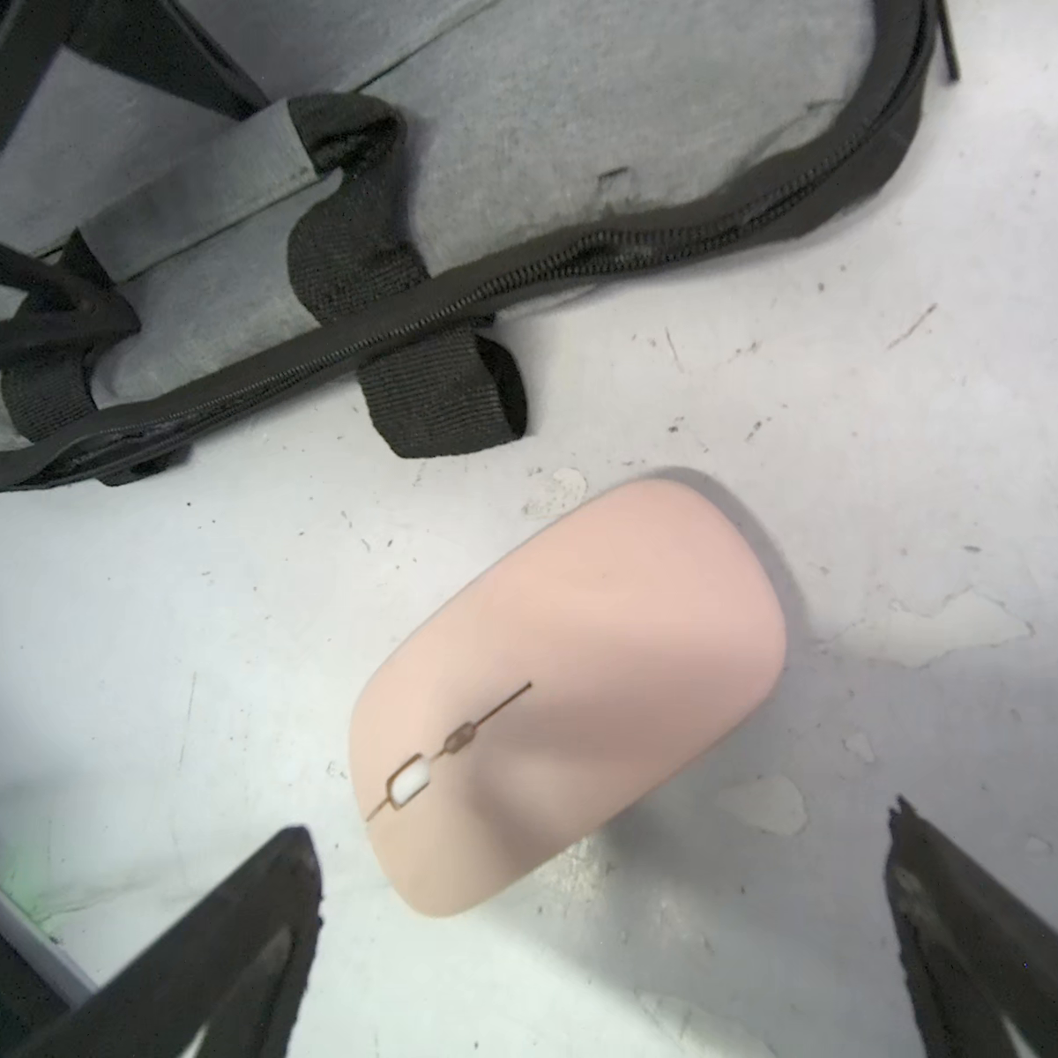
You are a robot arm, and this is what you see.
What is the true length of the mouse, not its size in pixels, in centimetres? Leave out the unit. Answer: 10.8
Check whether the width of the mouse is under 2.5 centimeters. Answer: No.
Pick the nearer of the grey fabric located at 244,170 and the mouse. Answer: mouse
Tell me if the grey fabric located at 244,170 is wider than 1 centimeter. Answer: Yes.
